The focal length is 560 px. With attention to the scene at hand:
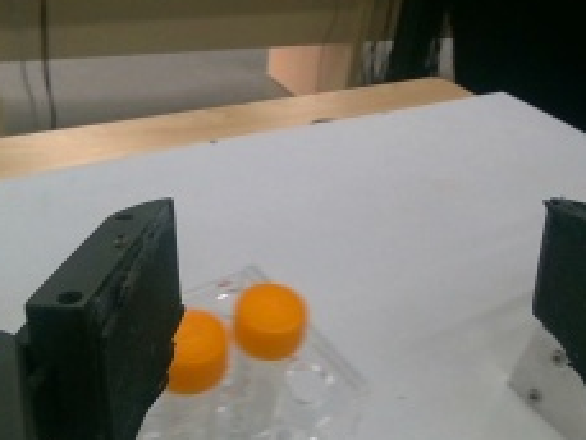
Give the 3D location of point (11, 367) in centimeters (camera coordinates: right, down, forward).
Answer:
(-3.1, 1.6, 6.1)

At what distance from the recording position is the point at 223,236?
1.244 feet

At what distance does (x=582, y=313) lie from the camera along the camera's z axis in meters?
0.089

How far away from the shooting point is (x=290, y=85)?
230.7 centimetres

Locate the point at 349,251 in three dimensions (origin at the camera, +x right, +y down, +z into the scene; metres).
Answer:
(0.039, 0.022, 0.383)

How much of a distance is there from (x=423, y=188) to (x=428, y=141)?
93 millimetres

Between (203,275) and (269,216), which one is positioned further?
(269,216)

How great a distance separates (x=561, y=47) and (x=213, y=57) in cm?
167.4

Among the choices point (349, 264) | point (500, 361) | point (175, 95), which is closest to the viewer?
point (500, 361)

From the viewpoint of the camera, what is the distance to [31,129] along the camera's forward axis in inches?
64.48

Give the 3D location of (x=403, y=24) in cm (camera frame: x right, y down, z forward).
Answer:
(31.5, -55.9, 158.9)

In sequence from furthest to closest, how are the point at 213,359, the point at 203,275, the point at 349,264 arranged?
the point at 349,264
the point at 203,275
the point at 213,359

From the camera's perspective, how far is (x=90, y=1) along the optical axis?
144.6cm

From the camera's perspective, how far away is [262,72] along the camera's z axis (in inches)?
97.58

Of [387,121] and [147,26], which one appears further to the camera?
[147,26]

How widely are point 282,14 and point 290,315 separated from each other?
169.2cm

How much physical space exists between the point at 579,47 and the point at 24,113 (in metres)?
1.462

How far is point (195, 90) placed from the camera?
2226 mm

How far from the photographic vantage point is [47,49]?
145.7cm

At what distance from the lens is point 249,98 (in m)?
2.235

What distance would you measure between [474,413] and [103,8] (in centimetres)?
147.6

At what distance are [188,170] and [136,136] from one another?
0.105m

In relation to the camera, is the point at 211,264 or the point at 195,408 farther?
the point at 211,264
